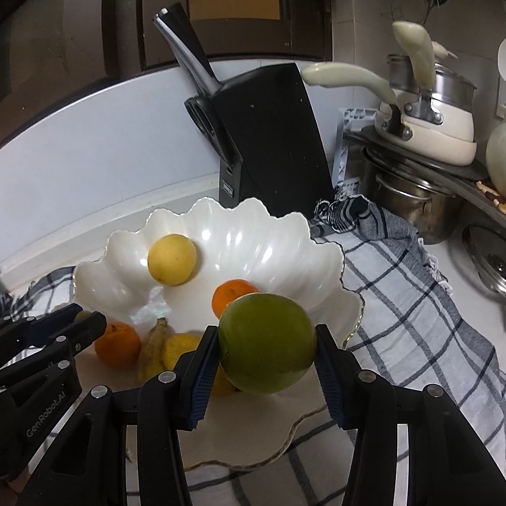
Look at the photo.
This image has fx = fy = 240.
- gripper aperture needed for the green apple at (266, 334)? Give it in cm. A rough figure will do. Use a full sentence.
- From the image, the width of the green apple at (266, 334) is estimated at 4 centimeters.
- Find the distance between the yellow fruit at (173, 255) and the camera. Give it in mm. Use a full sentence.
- The yellow fruit at (173, 255) lies at roughly 241 millimeters from the camera.
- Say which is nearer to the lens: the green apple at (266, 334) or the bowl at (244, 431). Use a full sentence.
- Depth-wise, of the green apple at (266, 334) and the bowl at (244, 431), the nearer is the green apple.
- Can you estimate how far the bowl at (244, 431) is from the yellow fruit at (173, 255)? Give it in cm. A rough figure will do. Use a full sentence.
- The vector from the yellow fruit at (173, 255) to the bowl at (244, 431) has a length of 18 centimeters.
